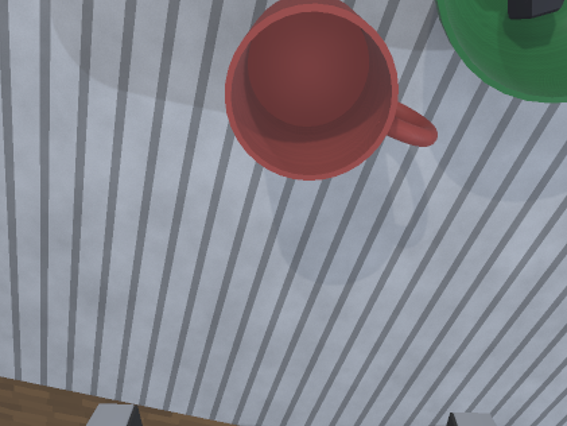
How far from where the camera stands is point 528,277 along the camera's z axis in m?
0.355

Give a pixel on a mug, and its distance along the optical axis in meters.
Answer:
(317, 90), 0.286 meters

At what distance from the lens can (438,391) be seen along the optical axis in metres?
0.424

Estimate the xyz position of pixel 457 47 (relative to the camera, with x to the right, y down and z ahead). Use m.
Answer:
(0.085, -0.080, 0.220)

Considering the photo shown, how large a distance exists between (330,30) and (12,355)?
0.404 meters

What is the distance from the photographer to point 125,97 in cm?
29.6

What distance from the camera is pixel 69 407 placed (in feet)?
6.280

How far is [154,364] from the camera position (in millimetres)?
417

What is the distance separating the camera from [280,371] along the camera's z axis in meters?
0.417

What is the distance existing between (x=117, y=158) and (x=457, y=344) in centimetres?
32.5

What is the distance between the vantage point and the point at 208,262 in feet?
1.173

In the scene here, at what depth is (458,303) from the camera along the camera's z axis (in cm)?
37.1

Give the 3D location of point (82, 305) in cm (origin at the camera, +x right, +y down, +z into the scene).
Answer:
(-17.6, 8.1, 38.4)
